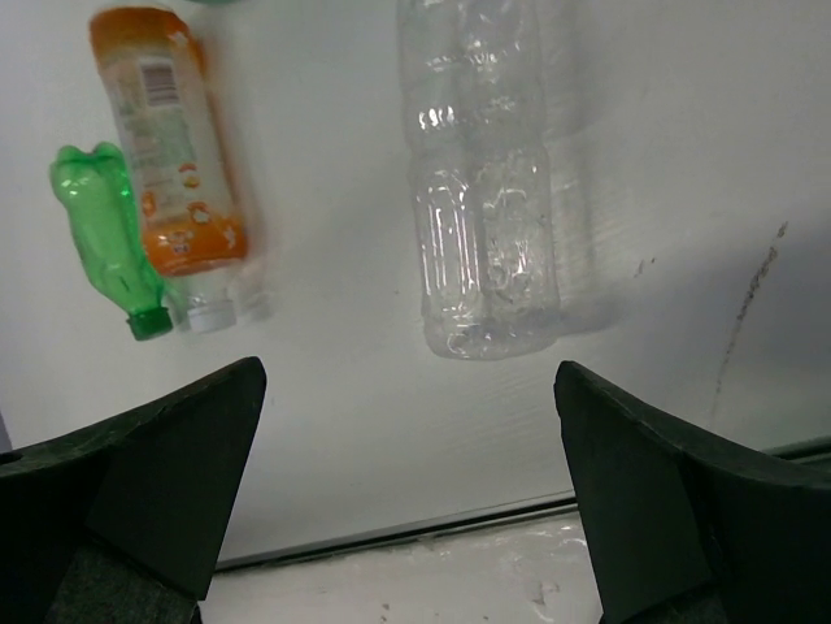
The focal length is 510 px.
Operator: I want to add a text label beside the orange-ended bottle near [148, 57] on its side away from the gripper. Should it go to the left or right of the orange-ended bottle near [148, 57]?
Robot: left
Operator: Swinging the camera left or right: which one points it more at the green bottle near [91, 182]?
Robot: left
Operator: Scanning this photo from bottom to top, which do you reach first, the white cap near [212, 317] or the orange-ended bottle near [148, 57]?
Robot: the white cap
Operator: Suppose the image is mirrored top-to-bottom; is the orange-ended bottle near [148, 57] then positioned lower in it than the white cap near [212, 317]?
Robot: yes
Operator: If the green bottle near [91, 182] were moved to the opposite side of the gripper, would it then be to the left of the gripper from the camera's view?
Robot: no
